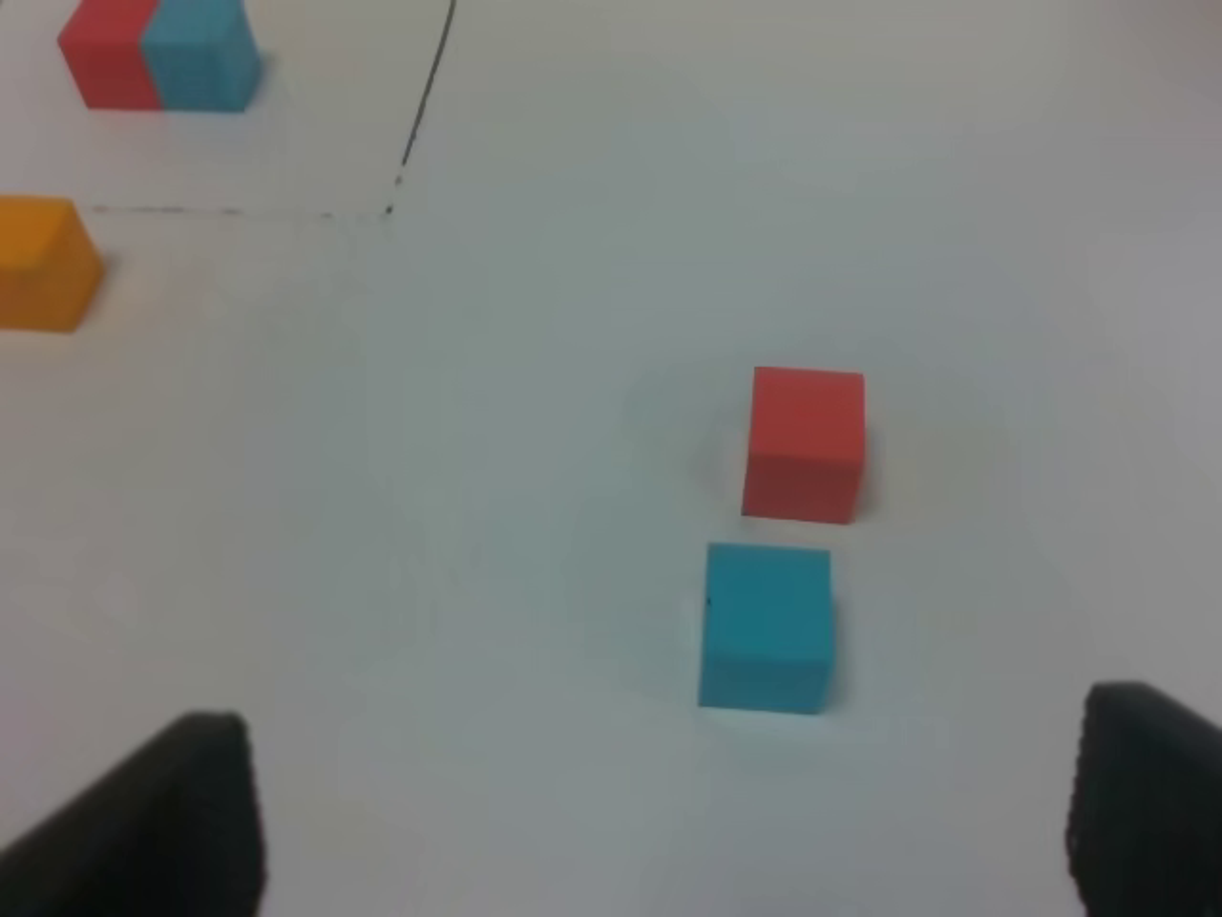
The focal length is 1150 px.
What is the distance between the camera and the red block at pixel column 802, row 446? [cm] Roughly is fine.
Around 38 centimeters.

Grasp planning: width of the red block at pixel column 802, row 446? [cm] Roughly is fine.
I'd put it at 4 centimeters.

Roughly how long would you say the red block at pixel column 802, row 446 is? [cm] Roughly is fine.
It measures roughly 5 centimeters.

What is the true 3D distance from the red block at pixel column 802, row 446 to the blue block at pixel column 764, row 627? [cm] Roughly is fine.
~7 centimeters

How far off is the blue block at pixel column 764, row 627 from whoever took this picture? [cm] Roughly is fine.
Roughly 35 centimeters.

